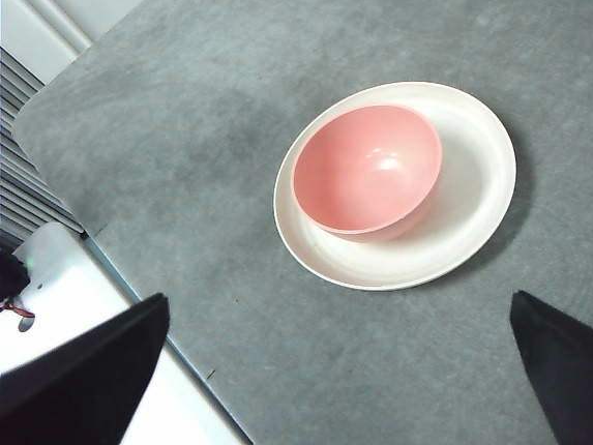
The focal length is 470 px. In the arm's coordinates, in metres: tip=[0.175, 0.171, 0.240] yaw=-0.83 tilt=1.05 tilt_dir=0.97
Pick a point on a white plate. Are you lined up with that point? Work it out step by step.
White plate: pixel (477, 178)
Spot straight below the gripper: (468, 443)
Error right in the picture ≈ 0.039 m
Error up in the picture ≈ 0.185 m
Picture right, in the arm's axes = (cos(yaw), sin(yaw)) = (cos(-0.83), sin(-0.83)) = (0.675, -0.738)
Picture up, in the arm's axes = (-sin(yaw), cos(yaw)) = (0.738, 0.675)
Move = error right × picture right + error up × picture up = 0.039 × (0.675, -0.738) + 0.185 × (0.738, 0.675) = (0.163, 0.096) m
New position = tip + move = (0.175, 0.171) + (0.163, 0.096) = (0.338, 0.267) m
Distance to move = √(0.163² + 0.096²) = 0.189 m
Lined up (within 0.02 m)? 0.189 ≥ 0.02, so no
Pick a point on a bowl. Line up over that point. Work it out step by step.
Bowl: pixel (366, 170)
Spot straight below the gripper: (468, 443)
Error right in the picture ≈ -0.050 m
Error up in the picture ≈ 0.211 m
Picture right, in the arm's axes = (cos(yaw), sin(yaw)) = (cos(-0.83), sin(-0.83)) = (0.675, -0.738)
Picture up, in the arm's axes = (-sin(yaw), cos(yaw)) = (0.738, 0.675)
Move = error right × picture right + error up × picture up = -0.050 × (0.675, -0.738) + 0.211 × (0.738, 0.675) = (0.122, 0.179) m
New position = tip + move = (0.175, 0.171) + (0.122, 0.179) = (0.297, 0.350) m
Distance to move = √(0.122² + 0.179²) = 0.217 m
Lined up before moving (within 0.02 m)? 0.217 ≥ 0.02, so no
